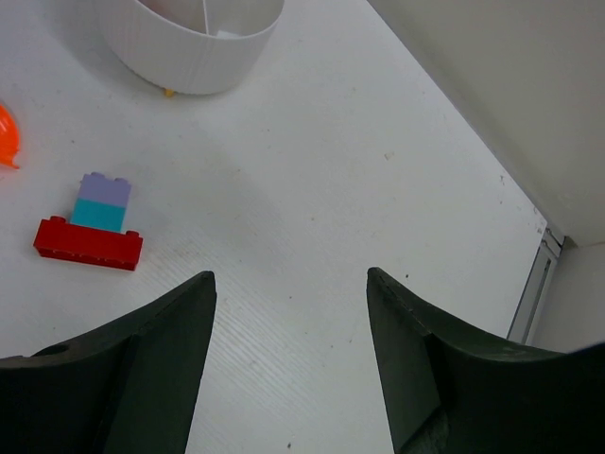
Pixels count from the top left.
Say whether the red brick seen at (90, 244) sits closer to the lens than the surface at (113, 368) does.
no
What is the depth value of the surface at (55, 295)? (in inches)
Depth: 10.2 in.
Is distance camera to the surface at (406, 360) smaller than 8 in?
yes
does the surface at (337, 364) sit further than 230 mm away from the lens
yes
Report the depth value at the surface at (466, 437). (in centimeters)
I'd say 6.4 cm.
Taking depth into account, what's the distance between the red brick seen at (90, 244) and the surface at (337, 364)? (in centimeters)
I'd say 23.0 cm.
